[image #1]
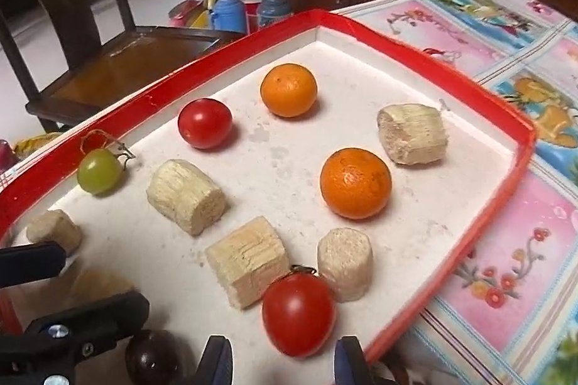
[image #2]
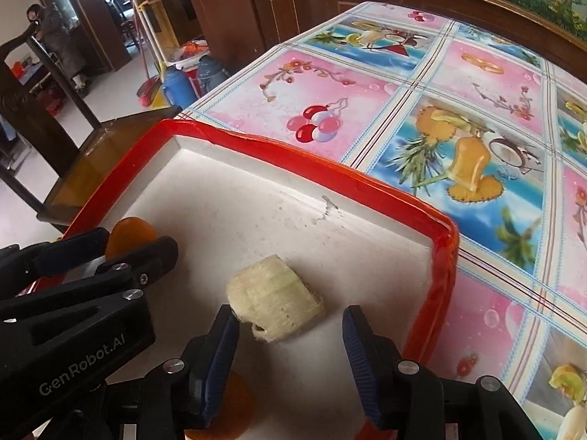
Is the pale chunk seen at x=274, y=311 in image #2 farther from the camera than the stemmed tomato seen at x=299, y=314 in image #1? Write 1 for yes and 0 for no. 0
